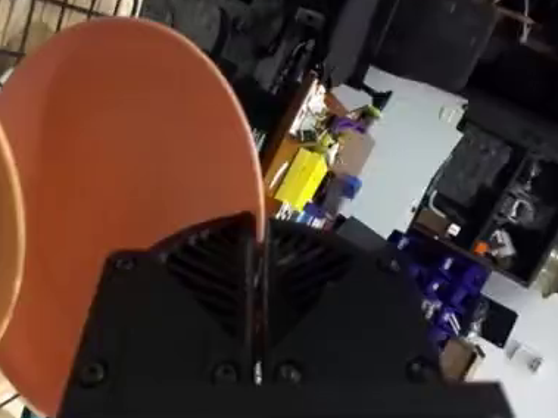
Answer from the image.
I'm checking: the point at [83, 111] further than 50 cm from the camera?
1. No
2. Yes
1

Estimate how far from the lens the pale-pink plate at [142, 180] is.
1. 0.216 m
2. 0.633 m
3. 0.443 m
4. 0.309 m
1

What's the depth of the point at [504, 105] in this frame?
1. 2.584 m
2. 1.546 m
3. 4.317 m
3

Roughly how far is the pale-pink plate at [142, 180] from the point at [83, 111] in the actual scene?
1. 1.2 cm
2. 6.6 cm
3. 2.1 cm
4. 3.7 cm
4

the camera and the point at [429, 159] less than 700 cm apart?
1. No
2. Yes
2

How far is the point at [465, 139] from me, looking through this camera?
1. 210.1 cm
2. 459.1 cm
2

